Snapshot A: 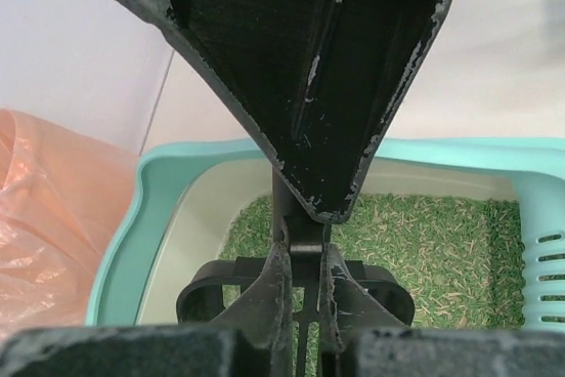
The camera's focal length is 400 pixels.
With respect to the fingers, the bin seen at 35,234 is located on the left.
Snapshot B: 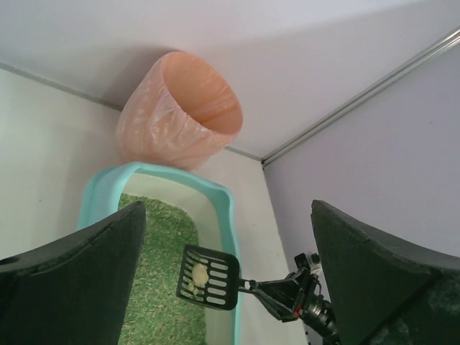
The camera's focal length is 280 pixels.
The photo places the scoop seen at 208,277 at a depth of 19.5 inches.
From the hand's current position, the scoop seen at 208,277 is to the left.
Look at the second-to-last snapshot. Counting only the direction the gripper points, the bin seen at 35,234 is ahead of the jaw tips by 5.6 inches.
